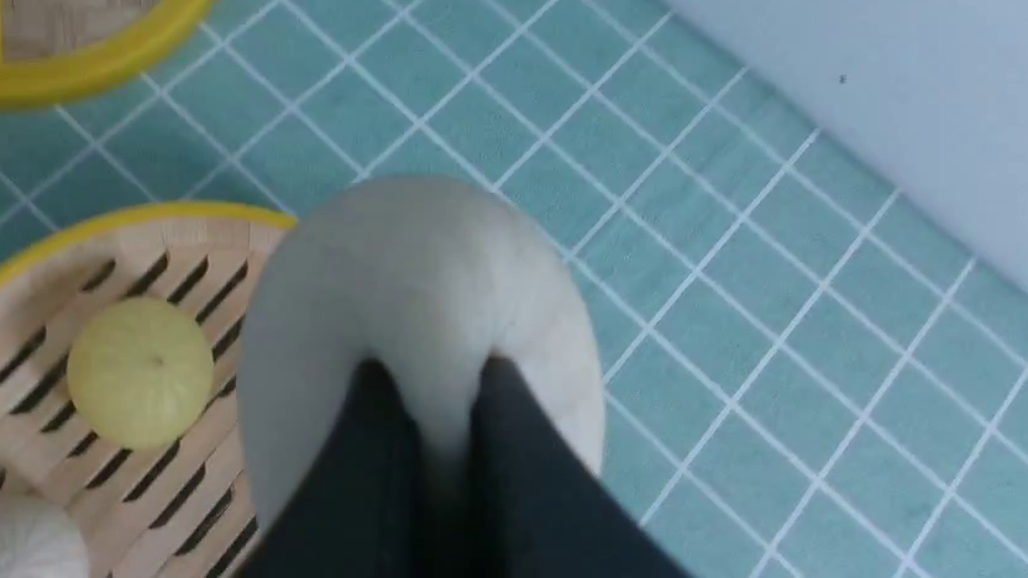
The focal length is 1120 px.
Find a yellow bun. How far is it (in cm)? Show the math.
Pixel: (142, 360)
Opposite edges: (90, 424), (193, 320)
Span in the image = √((193 - 90)² + (424 - 320)²) = 146 px
Actual span ≈ 5.3 cm
Distance from the camera = focal length × actual span / span in the image = 1120 × 5.3 / 146 = 40.7 cm
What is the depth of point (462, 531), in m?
0.099
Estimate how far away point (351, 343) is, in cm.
11.7
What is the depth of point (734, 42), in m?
0.588
